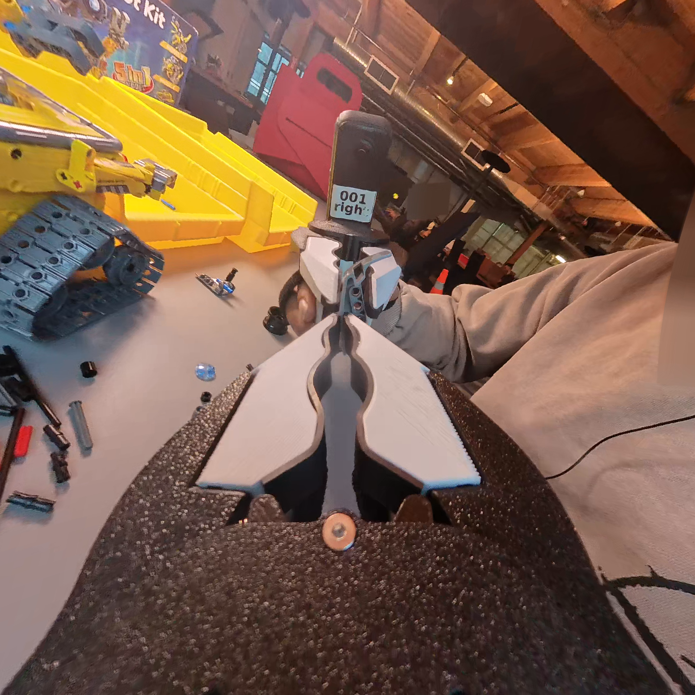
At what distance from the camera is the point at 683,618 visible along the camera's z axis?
0.502 feet

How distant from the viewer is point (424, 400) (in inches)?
3.37

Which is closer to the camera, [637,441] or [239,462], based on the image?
[239,462]

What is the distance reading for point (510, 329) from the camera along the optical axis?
38.4 centimetres

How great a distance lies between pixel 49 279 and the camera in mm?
169

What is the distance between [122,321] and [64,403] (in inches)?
3.46

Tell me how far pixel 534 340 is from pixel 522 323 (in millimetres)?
53

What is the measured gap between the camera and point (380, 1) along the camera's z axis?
13.954 feet

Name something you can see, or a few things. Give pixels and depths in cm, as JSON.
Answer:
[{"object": "toy kit box", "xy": [143, 49], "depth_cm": 46.1}, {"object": "red box", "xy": [300, 124], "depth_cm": 89.6}, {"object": "grey table", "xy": [150, 376], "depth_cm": 21.3}, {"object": "yellow tracked toy vehicle", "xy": [56, 210], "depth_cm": 17.6}, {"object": "yellow bin", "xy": [210, 180], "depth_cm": 42.2}]

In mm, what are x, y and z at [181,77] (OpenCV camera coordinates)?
(-297, -483, 521)

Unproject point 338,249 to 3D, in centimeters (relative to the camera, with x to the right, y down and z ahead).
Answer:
(-0.7, -7.2, 21.4)

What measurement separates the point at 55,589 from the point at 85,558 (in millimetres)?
12

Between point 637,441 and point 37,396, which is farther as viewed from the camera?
point 637,441

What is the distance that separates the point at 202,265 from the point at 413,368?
0.362 m

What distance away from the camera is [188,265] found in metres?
0.354

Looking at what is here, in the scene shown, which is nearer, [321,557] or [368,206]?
[321,557]

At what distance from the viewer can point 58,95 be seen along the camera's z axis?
0.397 meters

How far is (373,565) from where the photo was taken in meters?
0.048
